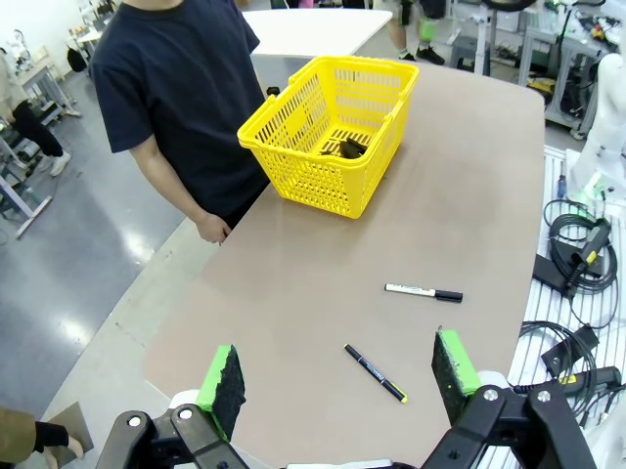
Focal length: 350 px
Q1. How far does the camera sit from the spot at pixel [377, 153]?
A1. 610 mm

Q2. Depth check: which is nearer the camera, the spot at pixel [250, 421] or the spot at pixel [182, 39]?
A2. The spot at pixel [250, 421]

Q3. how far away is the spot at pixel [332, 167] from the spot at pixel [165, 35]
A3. 451 mm

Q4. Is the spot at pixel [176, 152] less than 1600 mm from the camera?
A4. Yes

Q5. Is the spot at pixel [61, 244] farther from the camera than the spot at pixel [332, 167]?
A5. Yes

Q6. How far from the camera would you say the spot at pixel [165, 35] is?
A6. 602 mm

